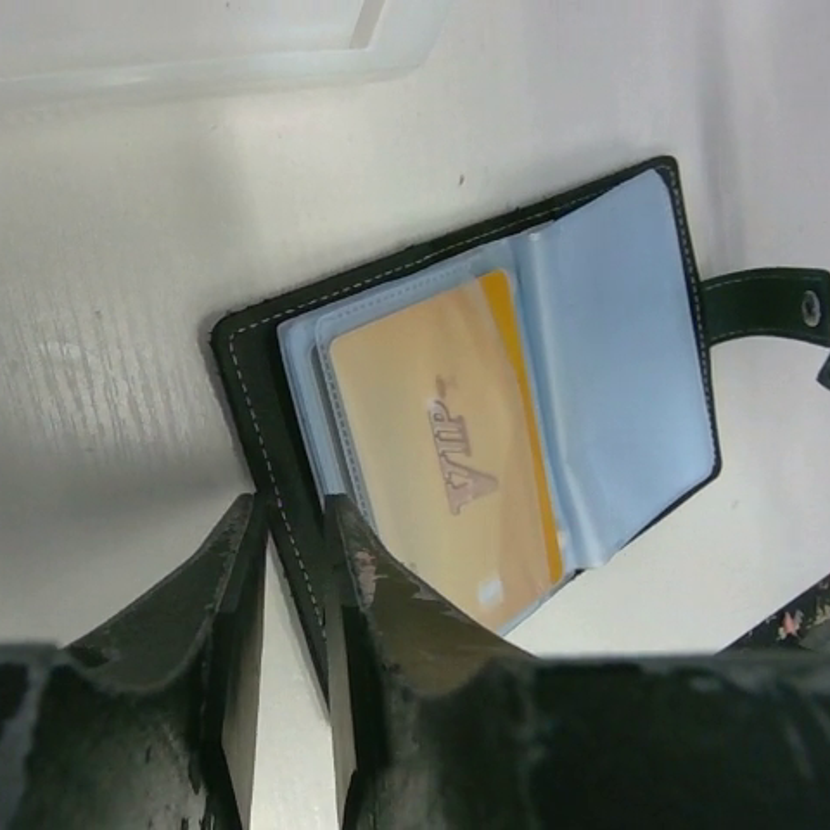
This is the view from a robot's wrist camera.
Which way must the black card holder at pixel column 773, row 301 move to reach the gold card, left or right? left
Picture the gripper moving 200 mm forward the way it points: would its fingertips end up short of the black card holder at pixel column 773, row 301? Return a boolean. false
